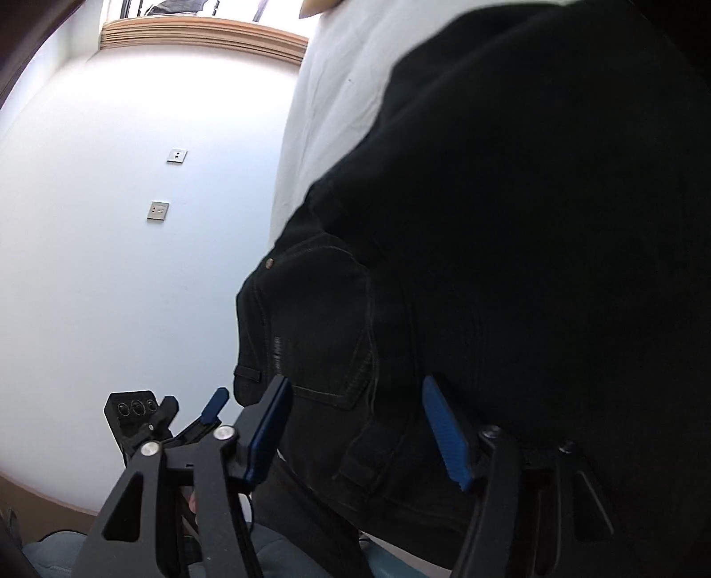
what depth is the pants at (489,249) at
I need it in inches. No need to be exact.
Around 4 in
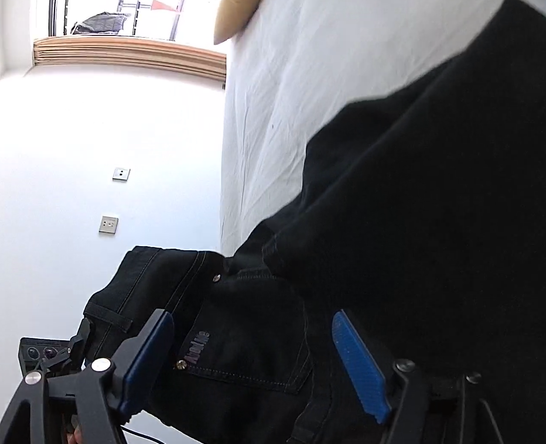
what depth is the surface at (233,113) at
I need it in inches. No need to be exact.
Around 23 in
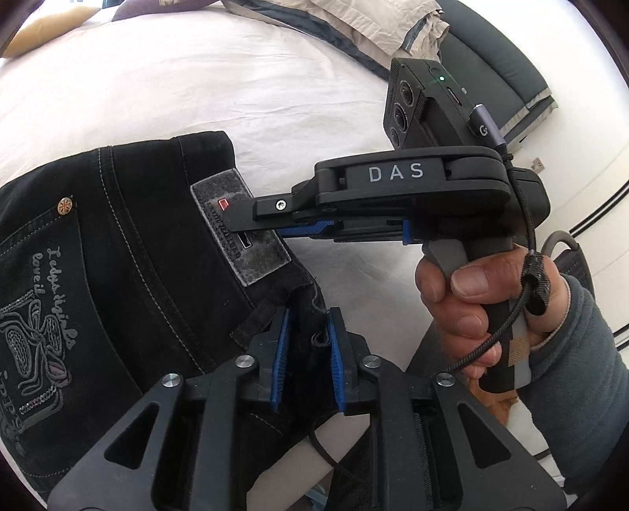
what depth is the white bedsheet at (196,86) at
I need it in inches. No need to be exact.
Around 10 in
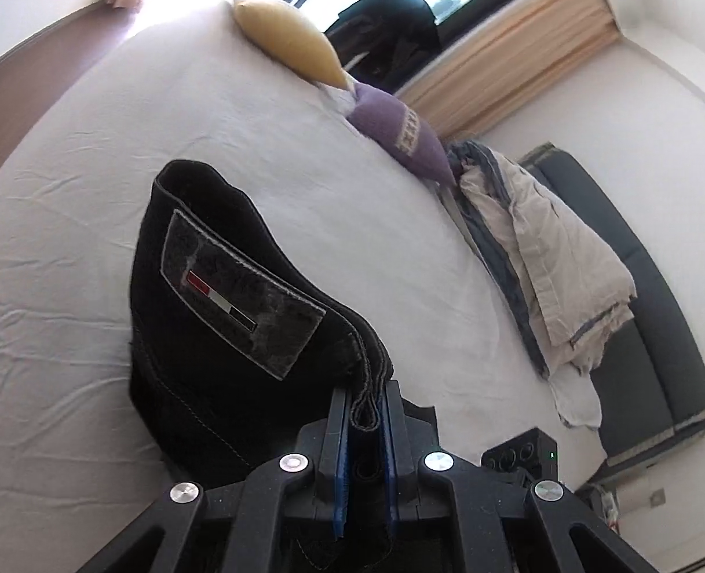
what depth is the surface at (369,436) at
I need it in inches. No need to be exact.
Around 4 in
